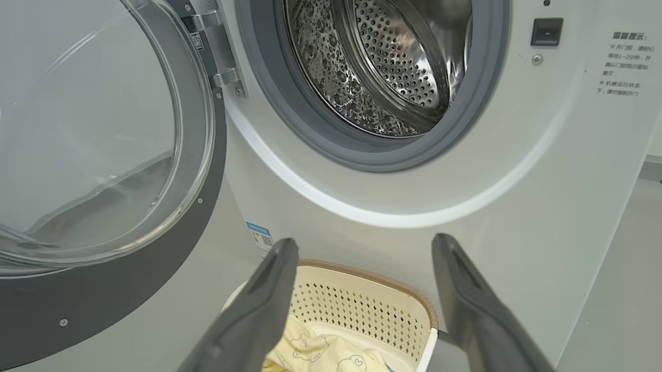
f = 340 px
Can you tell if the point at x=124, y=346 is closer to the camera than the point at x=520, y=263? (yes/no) no
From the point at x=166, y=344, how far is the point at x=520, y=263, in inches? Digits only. 24.1
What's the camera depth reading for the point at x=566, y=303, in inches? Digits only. 14.2
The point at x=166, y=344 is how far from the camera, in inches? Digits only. 25.0
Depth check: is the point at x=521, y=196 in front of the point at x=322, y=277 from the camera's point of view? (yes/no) yes
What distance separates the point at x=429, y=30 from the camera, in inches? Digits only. 25.3
